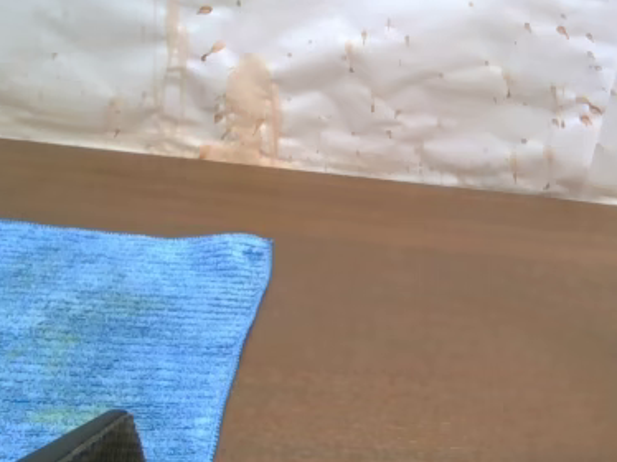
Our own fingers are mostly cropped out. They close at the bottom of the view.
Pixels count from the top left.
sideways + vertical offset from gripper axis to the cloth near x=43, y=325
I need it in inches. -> left: 9.3 inches; down: 4.9 inches
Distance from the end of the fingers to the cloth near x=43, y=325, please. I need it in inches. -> 13.1 inches
